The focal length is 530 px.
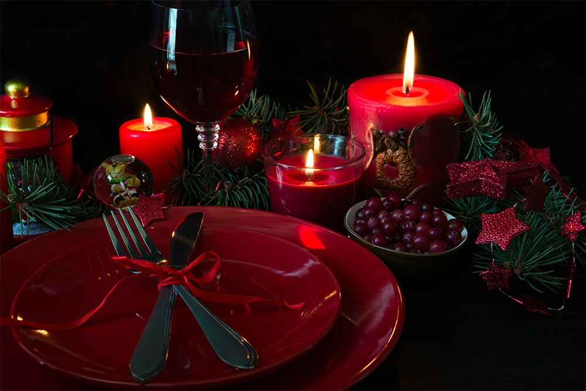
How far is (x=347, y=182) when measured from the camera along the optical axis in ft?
1.81

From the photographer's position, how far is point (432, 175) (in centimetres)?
58

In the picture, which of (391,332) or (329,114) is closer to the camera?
(391,332)

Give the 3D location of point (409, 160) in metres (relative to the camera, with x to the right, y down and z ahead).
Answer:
(0.13, -0.04, 0.57)

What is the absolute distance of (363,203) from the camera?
56cm

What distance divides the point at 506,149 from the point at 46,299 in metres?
0.50

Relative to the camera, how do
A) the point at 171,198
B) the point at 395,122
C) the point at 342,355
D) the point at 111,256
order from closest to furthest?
1. the point at 342,355
2. the point at 111,256
3. the point at 395,122
4. the point at 171,198

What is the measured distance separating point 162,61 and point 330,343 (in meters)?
0.31

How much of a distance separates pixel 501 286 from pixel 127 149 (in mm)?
452

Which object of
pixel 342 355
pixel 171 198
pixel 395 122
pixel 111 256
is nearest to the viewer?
pixel 342 355

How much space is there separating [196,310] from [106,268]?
0.11m

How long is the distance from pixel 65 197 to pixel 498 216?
437mm

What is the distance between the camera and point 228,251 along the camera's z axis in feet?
1.52

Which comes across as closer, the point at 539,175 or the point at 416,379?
the point at 416,379

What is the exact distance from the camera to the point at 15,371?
32 centimetres

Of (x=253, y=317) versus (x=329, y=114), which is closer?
(x=253, y=317)

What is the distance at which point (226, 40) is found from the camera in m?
0.49

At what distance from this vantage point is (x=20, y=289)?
37 centimetres

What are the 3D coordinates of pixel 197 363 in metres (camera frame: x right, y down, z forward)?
(-0.06, 0.11, 0.34)

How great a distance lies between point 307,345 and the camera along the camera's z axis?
0.32 m

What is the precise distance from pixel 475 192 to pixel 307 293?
0.23 meters

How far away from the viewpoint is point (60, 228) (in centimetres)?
48

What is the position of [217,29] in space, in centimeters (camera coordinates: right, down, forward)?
(-7, -15, 49)
